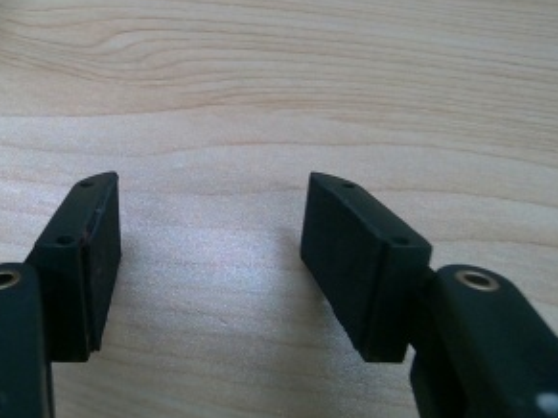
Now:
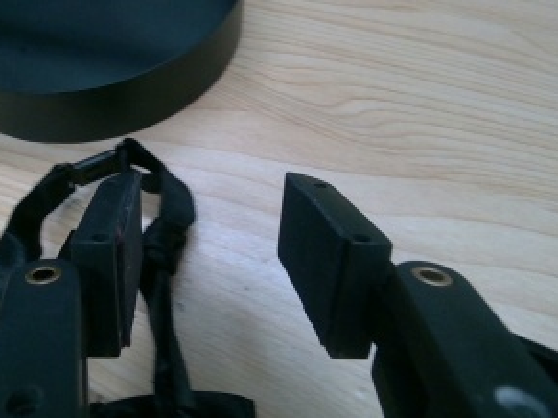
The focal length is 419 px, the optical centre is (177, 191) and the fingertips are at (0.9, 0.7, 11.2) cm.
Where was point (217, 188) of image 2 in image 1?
out of view
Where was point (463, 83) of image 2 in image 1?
[240, 0]
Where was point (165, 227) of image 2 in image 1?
out of view
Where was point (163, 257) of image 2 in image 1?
out of view
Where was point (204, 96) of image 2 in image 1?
out of view
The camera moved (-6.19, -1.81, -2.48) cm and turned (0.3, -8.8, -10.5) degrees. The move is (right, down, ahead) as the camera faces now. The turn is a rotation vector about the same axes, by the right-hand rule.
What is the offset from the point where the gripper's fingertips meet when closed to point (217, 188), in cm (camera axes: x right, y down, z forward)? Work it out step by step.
In image 1: out of view, so can't triangulate
Depth by eye ≈ 15.7 cm
Right of the camera = (x - centre x) × depth / focal length = (217 - 177) × 15.7 / 419 = 1.5 cm
Down from the camera = (y - centre y) × depth / focal length = (188 - 191) × 15.7 / 419 = -0.1 cm
Offset = (right, down, depth) - fingertips = (1.5, -0.1, 15.7) - (0.9, 0.7, 11.2) = (0.6, -0.8, 4.5) cm
Is that point where the fingertips would close? no
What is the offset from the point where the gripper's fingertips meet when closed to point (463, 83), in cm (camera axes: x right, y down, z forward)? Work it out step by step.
In image 1: (240, 0)
Lens distortion: small
Corrected for the turn = (240, 0) rotated by (-0.3, 8.8, 10.5) degrees = (343, 16)
Shift in x = 343 - 463 = -120 px
Pixels from centre = 343 - 177 = 166 px
Depth = (focal length × move right - pixels from centre × move ahead) / shift = (419 × (-6.19) - 166 × (-2.48)) / (-120) = (-2593.61 - (-411.68)) / (-120) = -2181.93 / (-120) = 18.2 cm
Right of the camera ≈ 12.6 cm
Down from the camera ≈ -4.8 cm
Offset = (right, down, depth) - fingertips = (12.6, -4.8, 18.2) - (0.9, 0.7, 11.2) = (11.7, -5.5, 7.0) cm
Is that point where the fingertips would close? no
